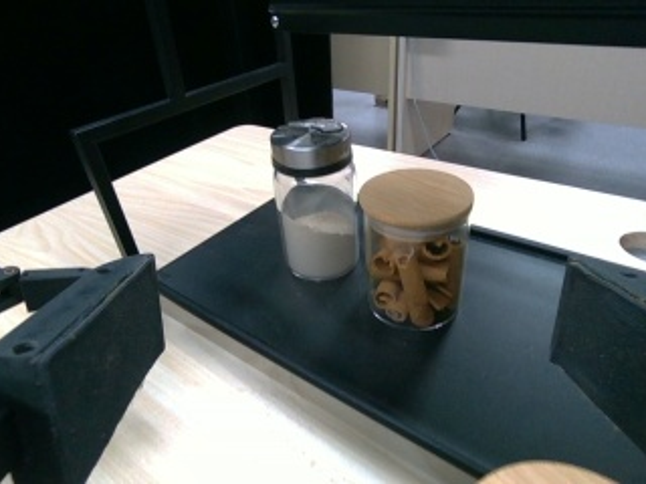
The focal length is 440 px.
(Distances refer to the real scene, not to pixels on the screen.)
Distance (point (479, 303), point (303, 41)) ... 1.35m
Euclidean distance point (614, 146) to point (384, 178) ... 2.24m
point (614, 146) depth value ... 2.05m
depth order point (303, 41) vs point (479, 303) - farther ... Point (303, 41)
